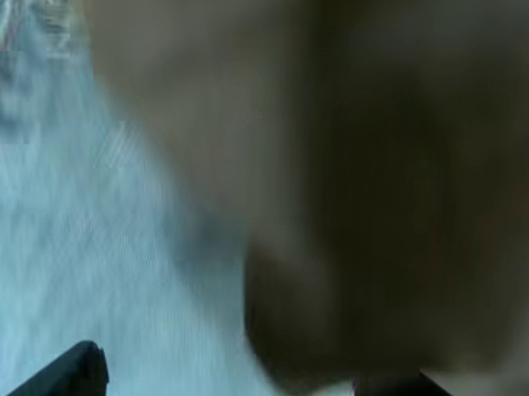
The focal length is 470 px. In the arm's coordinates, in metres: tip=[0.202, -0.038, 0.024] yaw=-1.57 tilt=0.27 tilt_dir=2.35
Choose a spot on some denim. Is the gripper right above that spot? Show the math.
Denim: at (56, 248)
Spot straight below the gripper: (253, 262)
Offset right in the picture ≈ -0.058 m
Offset up in the picture ≈ -0.009 m (as if seen from straight overhead; perspective puts the point's pixel above the landing spot)
Picture right, in the arm's axes = (cos(yaw), sin(yaw)) = (cos(-1.57), sin(-1.57)) = (0.001, -1.000)
Picture up, in the arm's axes = (-sin(yaw), cos(yaw)) = (1.000, 0.001)
Move = offset right × picture right + offset up × picture up = -0.058 × (0.001, -1.000) + (-0.009) × (1.000, 0.001) = (-0.009, 0.058) m
Target = tip + move = (0.202, -0.038) + (-0.009, 0.058) = (0.193, 0.020) m
Distance to move = √((-0.009)² + 0.058²) = 0.059 m
Lined up (within 0.02 m)? 0.059 ≥ 0.02, so no
